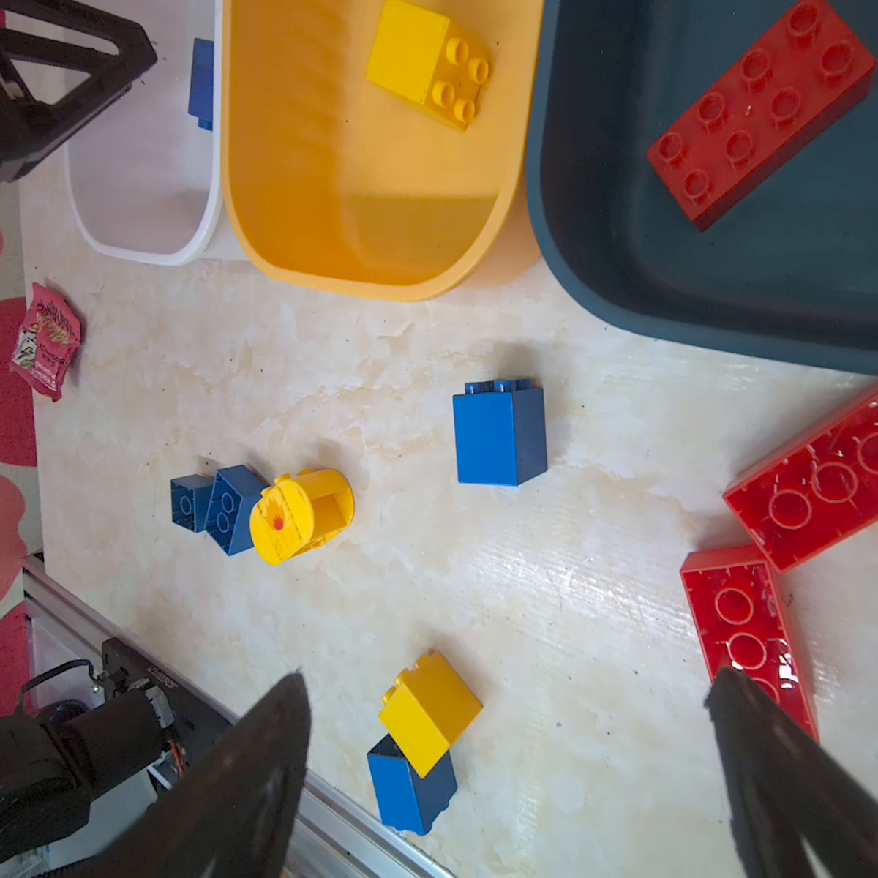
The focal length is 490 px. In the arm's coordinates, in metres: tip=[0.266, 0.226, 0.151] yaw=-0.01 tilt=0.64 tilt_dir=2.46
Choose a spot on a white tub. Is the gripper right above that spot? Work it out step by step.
White tub: at (145, 162)
Going straight down, the gripper lands at: (664, 517)
Gap right in the image ≈ -0.344 m
Gap up in the image ≈ 0.195 m
Image right, in the arm's axes = (cos(yaw), sin(yaw)) = (cos(-0.01), sin(-0.01)) = (1.000, -0.010)
Image up, in the arm's axes = (-sin(yaw), cos(yaw)) = (0.010, 1.000)
Move = gap right × image right + gap up × image up = -0.344 × (1.000, -0.010) + 0.195 × (0.010, 1.000) = (-0.342, 0.198) m
New position = tip + move = (0.266, 0.226) + (-0.342, 0.198) = (-0.076, 0.424) m
Length of the move = √((-0.342)² + 0.198²) = 0.395 m
Lined up (within 0.02 m)? 0.395 ≥ 0.02, so no
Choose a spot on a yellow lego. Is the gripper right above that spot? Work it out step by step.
Yellow lego: at (432, 62)
Going straight down, the gripper lands at: (664, 517)
Gap right in the image ≈ -0.090 m
Gap up in the image ≈ 0.180 m
Image right, in the arm's axes = (cos(yaw), sin(yaw)) = (cos(-0.01), sin(-0.01)) = (1.000, -0.010)
Image up, in the arm's axes = (-sin(yaw), cos(yaw)) = (0.010, 1.000)
Move = gap right × image right + gap up × image up = -0.090 × (1.000, -0.010) + 0.180 × (0.010, 1.000) = (-0.088, 0.181) m
New position = tip + move = (0.266, 0.226) + (-0.088, 0.181) = (0.178, 0.407) m
Length of the move = √((-0.088)² + 0.181²) = 0.201 m
Lined up (within 0.02 m)? 0.201 ≥ 0.02, so no
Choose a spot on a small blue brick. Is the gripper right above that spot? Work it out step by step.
Small blue brick: at (413, 797)
Going straight down, the gripper lands at: (664, 517)
Gap right in the image ≈ -0.121 m
Gap up in the image ≈ -0.152 m
Image right, in the arm's axes = (cos(yaw), sin(yaw)) = (cos(-0.01), sin(-0.01)) = (1.000, -0.010)
Image up, in the arm's axes = (-sin(yaw), cos(yaw)) = (0.010, 1.000)
Move = gap right × image right + gap up × image up = -0.121 × (1.000, -0.010) + (-0.152) × (0.010, 1.000) = (-0.123, -0.151) m
New position = tip + move = (0.266, 0.226) + (-0.123, -0.151) = (0.143, 0.075) m
Length of the move = √((-0.123)² + (-0.151)²) = 0.195 m
Lined up (within 0.02 m)? 0.195 ≥ 0.02, so no
